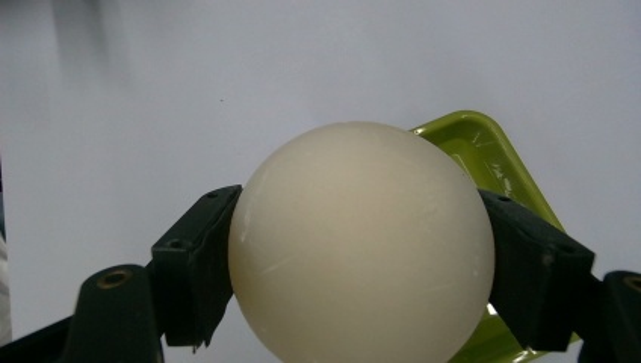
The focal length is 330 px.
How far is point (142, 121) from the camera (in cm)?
24.5
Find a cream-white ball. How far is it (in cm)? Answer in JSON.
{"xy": [362, 241], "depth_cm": 6.8}
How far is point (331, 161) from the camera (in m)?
0.076
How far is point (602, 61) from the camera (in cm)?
22.5
